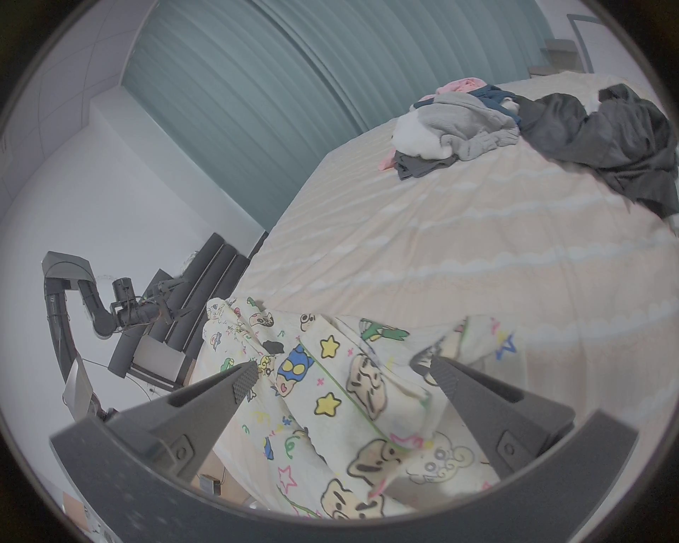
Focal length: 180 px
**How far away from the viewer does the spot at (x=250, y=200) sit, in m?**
About 1.90 meters.

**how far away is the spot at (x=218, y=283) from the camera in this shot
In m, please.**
About 1.67 meters.

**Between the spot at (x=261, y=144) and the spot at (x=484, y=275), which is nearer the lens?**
The spot at (x=484, y=275).

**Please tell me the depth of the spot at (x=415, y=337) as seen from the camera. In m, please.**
About 0.15 meters.

